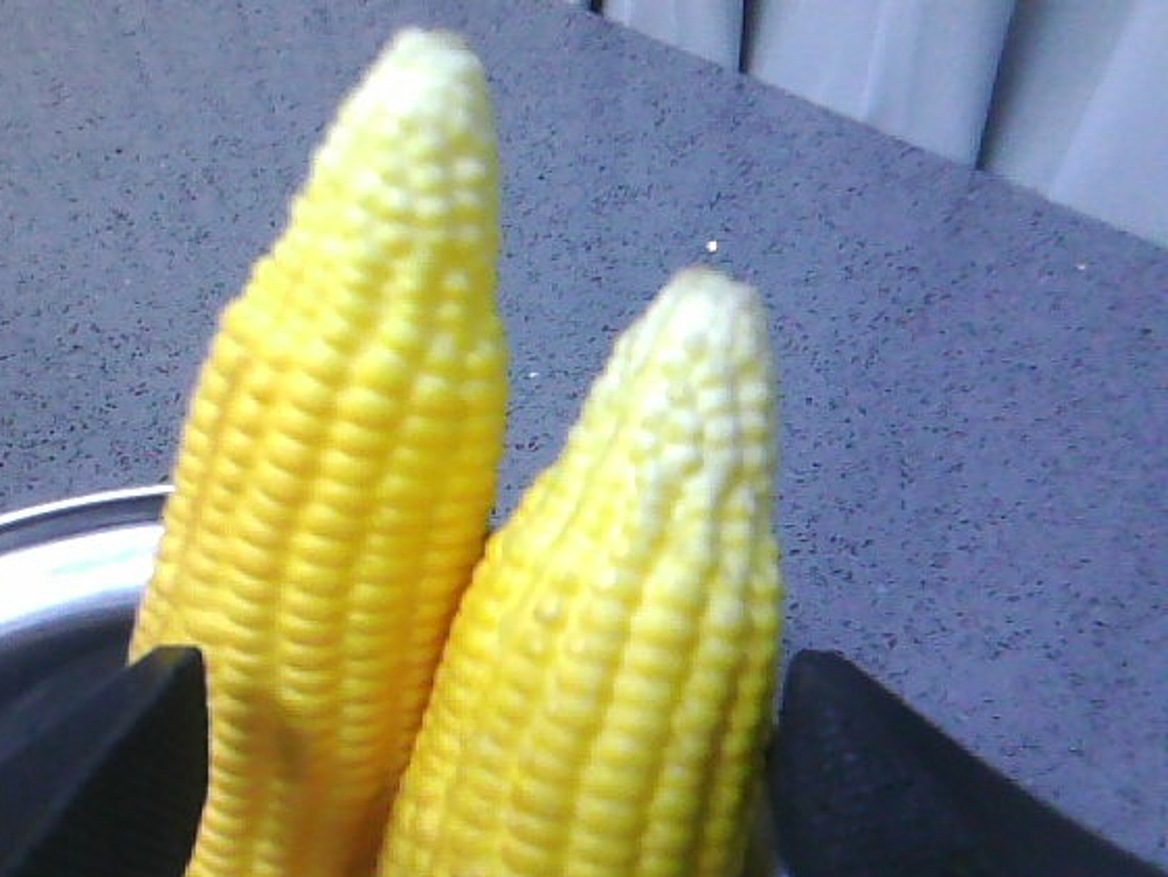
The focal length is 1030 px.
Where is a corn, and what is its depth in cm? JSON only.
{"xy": [342, 448], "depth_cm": 11.4}
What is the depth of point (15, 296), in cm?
43.7
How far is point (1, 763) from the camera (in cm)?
8.9
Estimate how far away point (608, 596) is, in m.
0.106
